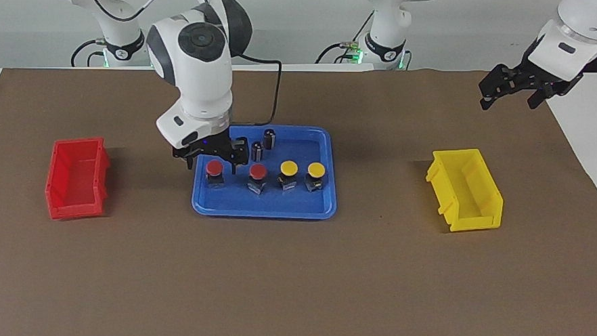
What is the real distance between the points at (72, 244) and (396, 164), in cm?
79.0
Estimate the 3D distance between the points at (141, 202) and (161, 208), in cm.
5.2
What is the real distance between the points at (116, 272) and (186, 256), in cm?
14.9
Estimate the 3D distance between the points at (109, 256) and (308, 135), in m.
0.57
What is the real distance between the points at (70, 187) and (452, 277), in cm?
88.5
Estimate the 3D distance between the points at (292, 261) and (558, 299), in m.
0.56
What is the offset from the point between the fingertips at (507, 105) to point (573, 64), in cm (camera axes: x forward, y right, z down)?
-20.4, -3.3, -3.4
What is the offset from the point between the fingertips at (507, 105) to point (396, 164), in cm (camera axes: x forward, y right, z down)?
27.6, -11.2, 12.1
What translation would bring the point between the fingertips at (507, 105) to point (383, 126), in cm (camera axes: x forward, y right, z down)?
34.9, -12.2, 1.9
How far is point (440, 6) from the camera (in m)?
1.84
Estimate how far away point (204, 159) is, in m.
1.03
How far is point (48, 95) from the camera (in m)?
1.17
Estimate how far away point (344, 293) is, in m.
0.87
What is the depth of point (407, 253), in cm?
91.8
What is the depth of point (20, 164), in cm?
103.1
